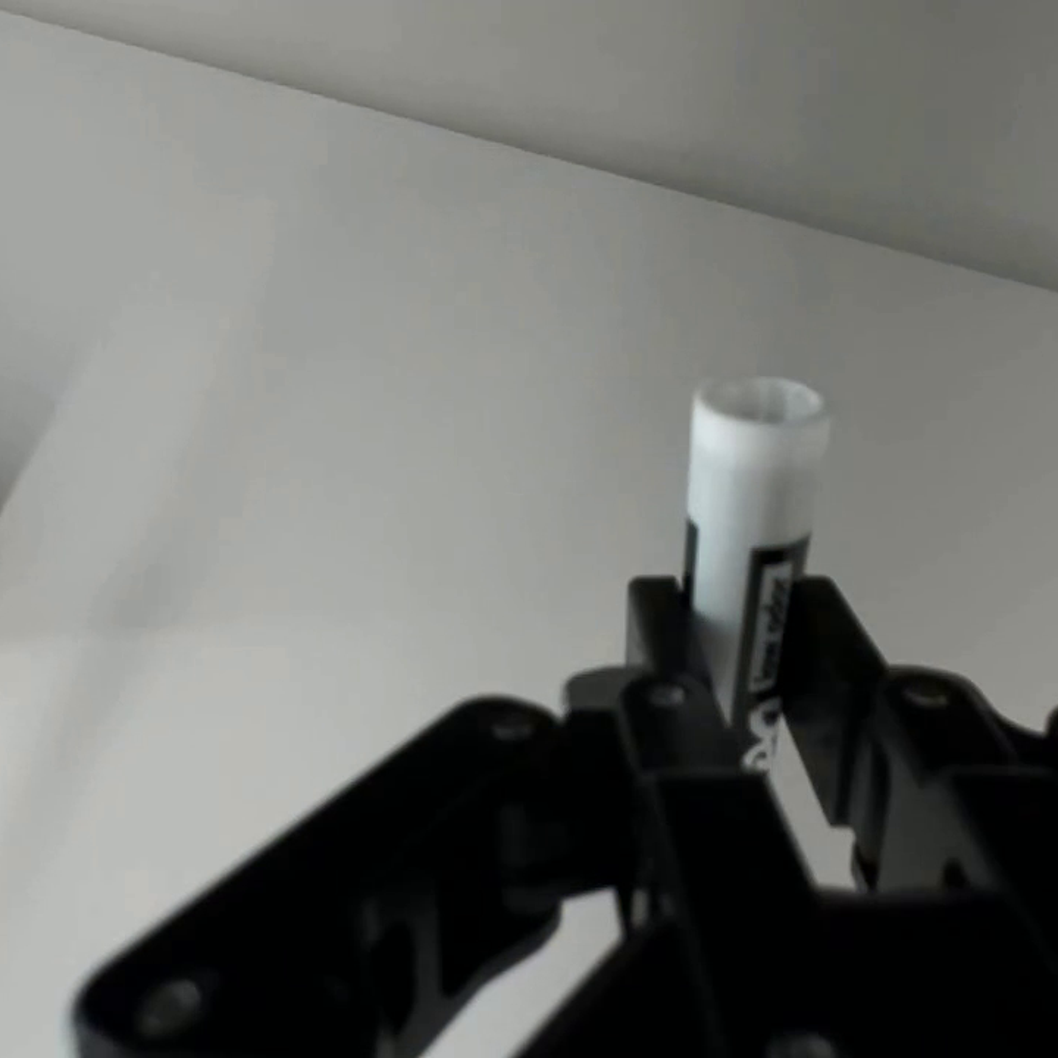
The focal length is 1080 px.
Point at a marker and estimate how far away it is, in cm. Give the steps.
Location: (763, 420)
Edge pixels: (685, 567), (797, 576)
Size in the image = √((797 - 685)² + (576 - 567)²) = 112 px
True size ≈ 1.6 cm
Depth = focal length × true size / size in the image = 1080 × 1.6 / 112 = 15.4 cm
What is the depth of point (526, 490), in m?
0.311
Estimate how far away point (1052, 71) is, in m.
0.341
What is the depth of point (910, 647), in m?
0.284
